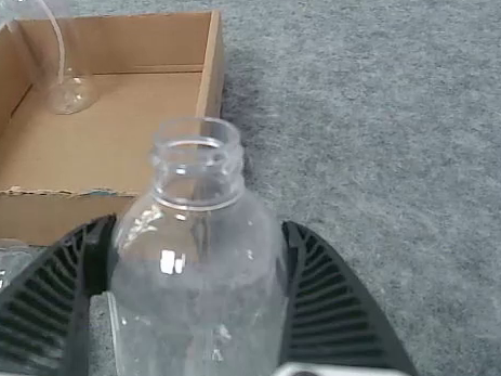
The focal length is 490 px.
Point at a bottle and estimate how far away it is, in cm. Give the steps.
Position in the image: (196, 268)
Opposite edges: (109, 255), (285, 255)
Size in the image = 285 - 109 = 176 px
True size ~ 4.1 cm
Distance from the camera = focal length * true size / size in the image = 490 * 4.1 / 176 = 11.4 cm
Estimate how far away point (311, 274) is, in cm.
10.4
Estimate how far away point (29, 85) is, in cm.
36.4
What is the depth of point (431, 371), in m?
0.196
